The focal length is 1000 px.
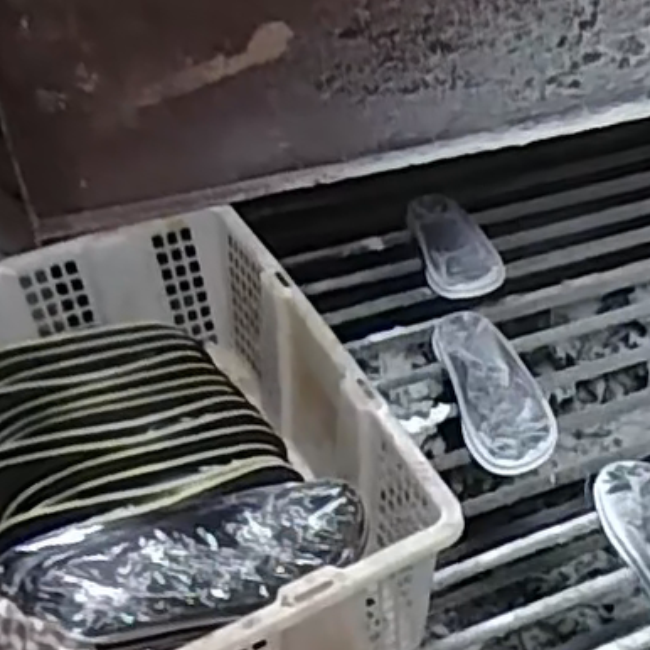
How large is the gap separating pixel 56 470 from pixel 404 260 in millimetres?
559

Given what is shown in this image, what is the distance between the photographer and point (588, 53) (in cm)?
105.7

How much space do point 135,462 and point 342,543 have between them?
0.740 feet

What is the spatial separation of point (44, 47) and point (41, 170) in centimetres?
11.1

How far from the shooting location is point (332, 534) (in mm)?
720

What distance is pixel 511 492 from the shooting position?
3.138 feet

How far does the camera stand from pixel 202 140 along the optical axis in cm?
98.9

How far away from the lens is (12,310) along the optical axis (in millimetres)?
961

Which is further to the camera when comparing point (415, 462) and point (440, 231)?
point (440, 231)

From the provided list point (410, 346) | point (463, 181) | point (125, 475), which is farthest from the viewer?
point (463, 181)

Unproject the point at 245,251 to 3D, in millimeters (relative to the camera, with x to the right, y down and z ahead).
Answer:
(-71, -68, 964)

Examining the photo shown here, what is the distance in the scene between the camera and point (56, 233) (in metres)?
0.971

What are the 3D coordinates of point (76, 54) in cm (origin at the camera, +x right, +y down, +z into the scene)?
(-20.7, -23.0, 91.1)

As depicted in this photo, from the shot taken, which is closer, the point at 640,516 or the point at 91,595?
the point at 91,595

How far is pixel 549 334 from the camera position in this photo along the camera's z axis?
1126 mm

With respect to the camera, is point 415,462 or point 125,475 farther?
point 125,475

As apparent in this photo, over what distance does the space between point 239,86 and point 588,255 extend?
513 mm

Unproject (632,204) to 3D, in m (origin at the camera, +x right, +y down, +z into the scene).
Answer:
(0.422, -0.167, 1.335)

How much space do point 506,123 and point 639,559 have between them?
47.5cm

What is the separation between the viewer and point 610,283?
48.31 inches

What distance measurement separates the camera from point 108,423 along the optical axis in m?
0.893

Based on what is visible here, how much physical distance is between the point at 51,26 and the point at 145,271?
232 mm

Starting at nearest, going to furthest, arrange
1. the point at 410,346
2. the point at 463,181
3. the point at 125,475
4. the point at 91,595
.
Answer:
1. the point at 91,595
2. the point at 125,475
3. the point at 410,346
4. the point at 463,181
